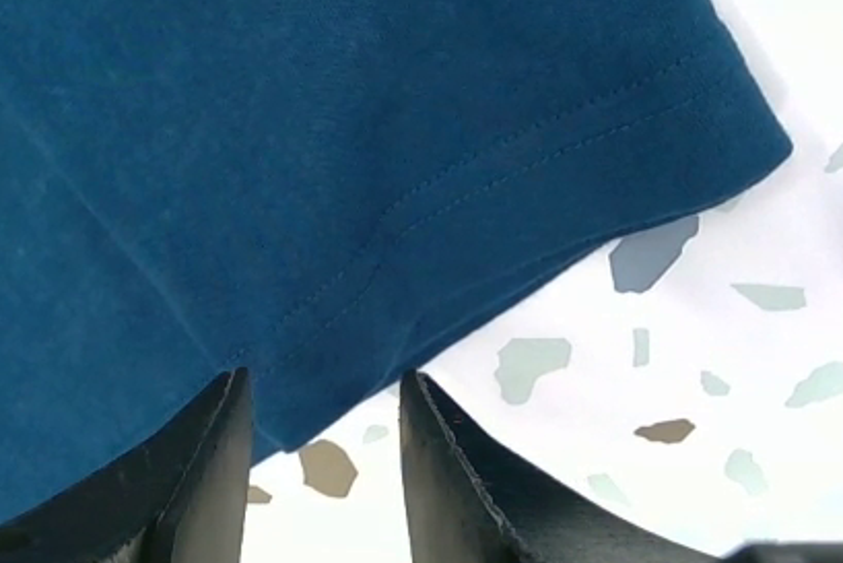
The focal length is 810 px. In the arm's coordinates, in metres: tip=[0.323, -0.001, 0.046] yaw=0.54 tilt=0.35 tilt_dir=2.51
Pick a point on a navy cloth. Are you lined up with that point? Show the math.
Navy cloth: pixel (77, 100)
Where the gripper would land: (345, 292)
Offset right in the picture ~ -0.055 m
Offset up in the picture ~ 0.040 m
Picture right, in the arm's axes = (cos(yaw), sin(yaw)) = (cos(0.54), sin(0.54)) = (0.858, 0.514)
Picture up, in the arm's axes = (-sin(yaw), cos(yaw)) = (-0.514, 0.858)
Move = offset right * picture right + offset up * picture up = -0.055 * (0.858, 0.514) + 0.040 * (-0.514, 0.858) = (-0.068, 0.006) m
Goal = tip + move = (0.323, -0.001) + (-0.068, 0.006) = (0.255, 0.005) m
Length of the move = sqrt((-0.068)**2 + 0.006**2) = 0.068 m
Lined up (within 0.02 m)? 0.068 >= 0.02, so no
